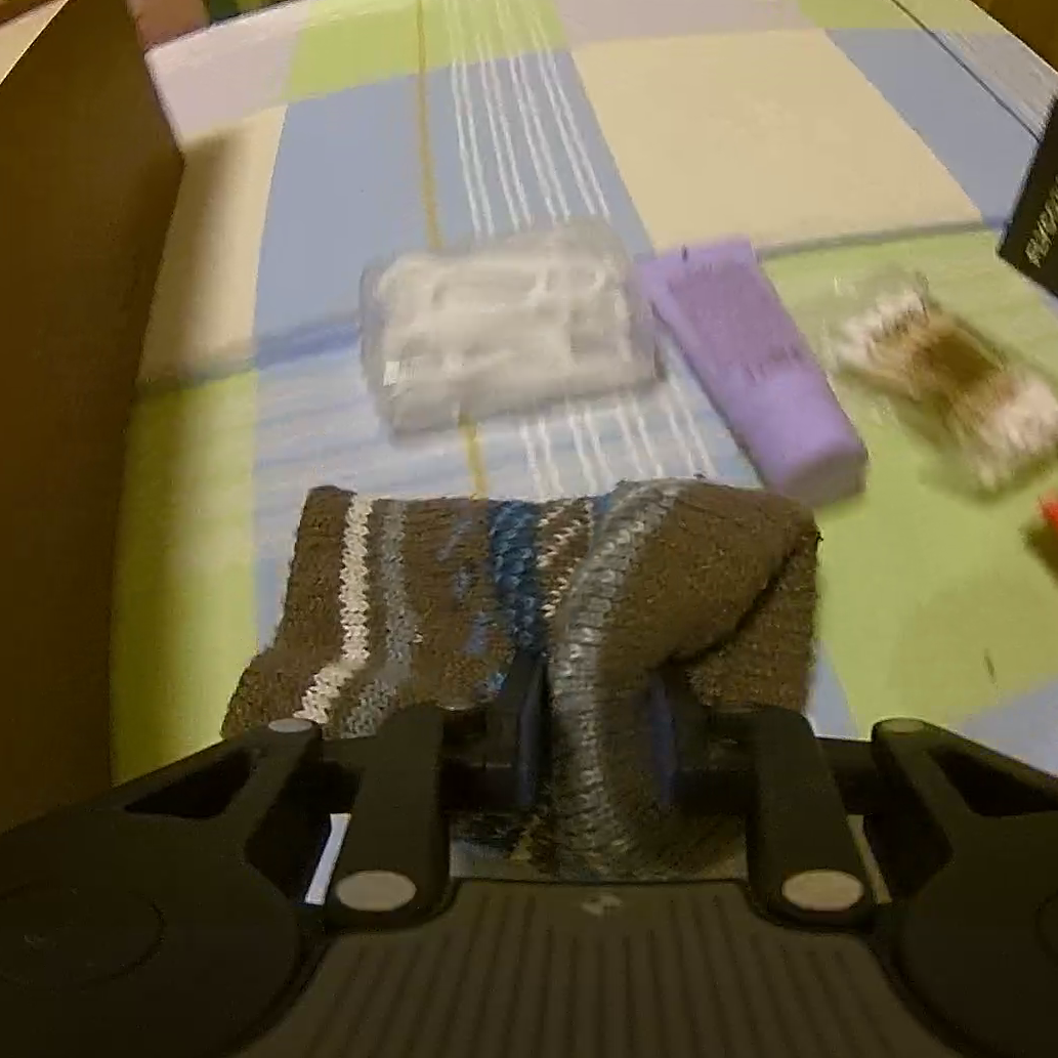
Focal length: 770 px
Operator: On the image's horizontal axis, does the purple tube fall left or right of the grey knitted sock?
Robot: right
Operator: camera-relative depth of the grey knitted sock versus the cotton swab bag at (948, 375): closer or farther?
Robot: closer
Operator: In the photo, is the cotton swab bag at (948, 375) further right or further left than the purple tube?
Robot: right
Operator: is a 0.02 meters opening between the fingers wide enough for the purple tube? Return a boolean.
Robot: false
